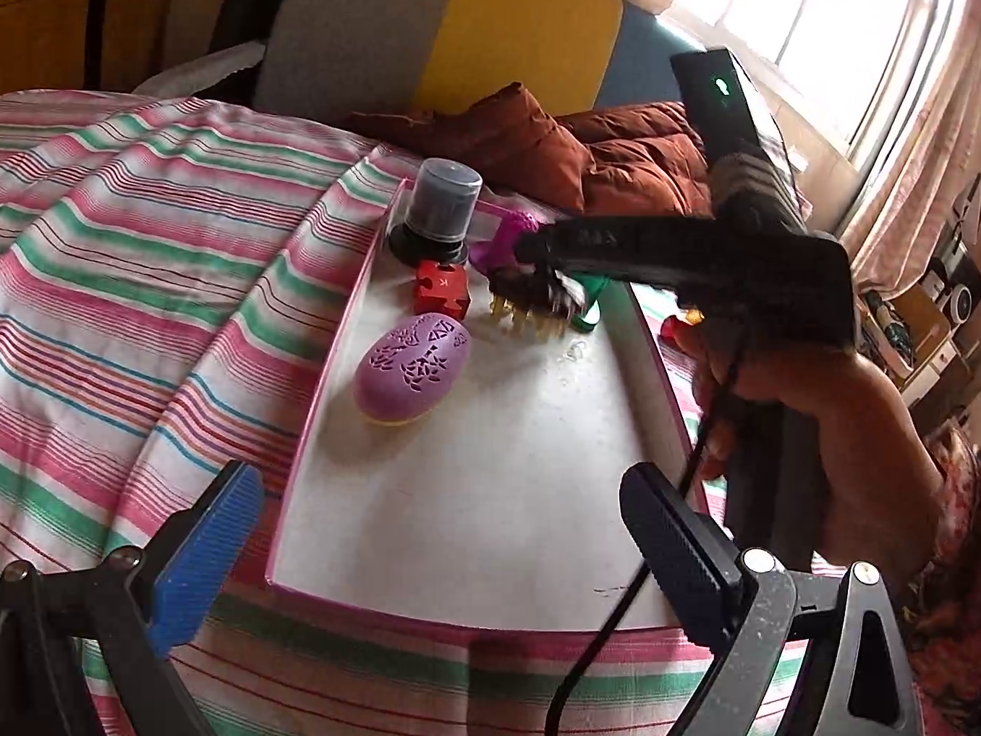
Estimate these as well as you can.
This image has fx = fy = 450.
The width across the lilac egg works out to 1.6 in.
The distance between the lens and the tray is 7.2 in.
